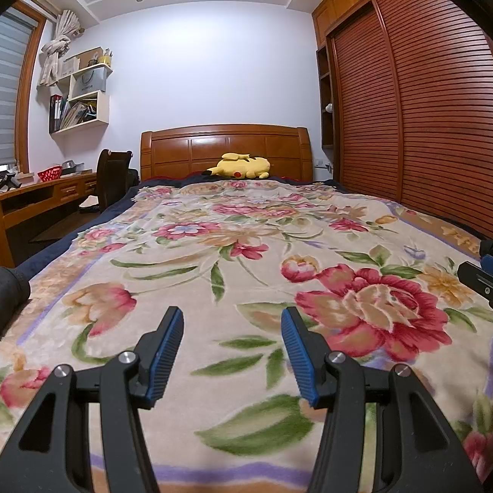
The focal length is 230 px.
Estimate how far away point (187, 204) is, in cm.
111.0
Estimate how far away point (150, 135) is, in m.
1.734
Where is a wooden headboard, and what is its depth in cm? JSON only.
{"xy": [225, 148], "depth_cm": 179.4}
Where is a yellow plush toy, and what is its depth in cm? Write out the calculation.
Pixel: (242, 167)
Edge pixels: (216, 164), (270, 168)
Apparent size = √((270 - 216)² + (168 - 164)²) = 54 px
Real size ≈ 40.0 cm
Depth = focal length · real size / apparent size = 230 · 40.0 / 54 = 170.4 cm
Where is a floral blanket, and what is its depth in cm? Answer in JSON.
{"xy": [236, 243], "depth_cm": 59.8}
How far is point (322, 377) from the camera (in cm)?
6.9
